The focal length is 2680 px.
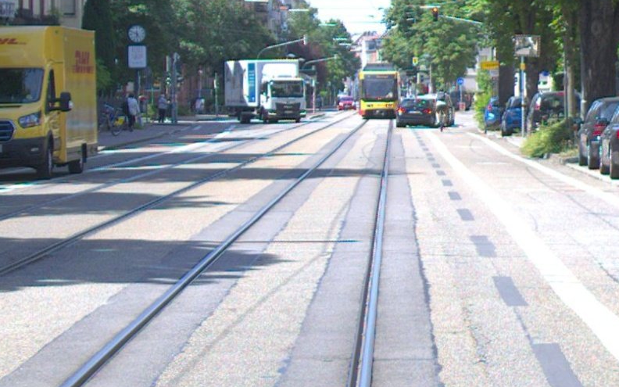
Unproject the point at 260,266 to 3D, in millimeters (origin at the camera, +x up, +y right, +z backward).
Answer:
(-613, -417, -22823)

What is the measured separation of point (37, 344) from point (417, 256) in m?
8.48

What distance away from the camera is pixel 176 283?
2064 centimetres

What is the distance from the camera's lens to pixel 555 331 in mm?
16467

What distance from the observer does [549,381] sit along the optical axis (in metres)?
13.8

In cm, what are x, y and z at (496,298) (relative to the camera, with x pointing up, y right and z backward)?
(-75, 135, -1931)

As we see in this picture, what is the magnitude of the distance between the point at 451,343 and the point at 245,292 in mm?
4049

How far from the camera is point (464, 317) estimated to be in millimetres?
17694

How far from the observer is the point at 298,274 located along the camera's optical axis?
21.6m

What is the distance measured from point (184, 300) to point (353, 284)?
74.4 inches

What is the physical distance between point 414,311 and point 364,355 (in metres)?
2.99

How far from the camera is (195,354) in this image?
1525cm

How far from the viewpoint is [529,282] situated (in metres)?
21.3

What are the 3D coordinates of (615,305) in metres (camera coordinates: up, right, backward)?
(-0.79, 2.19, -19.09)

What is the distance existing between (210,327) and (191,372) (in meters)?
2.56

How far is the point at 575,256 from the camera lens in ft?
79.7

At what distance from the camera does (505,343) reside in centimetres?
1587
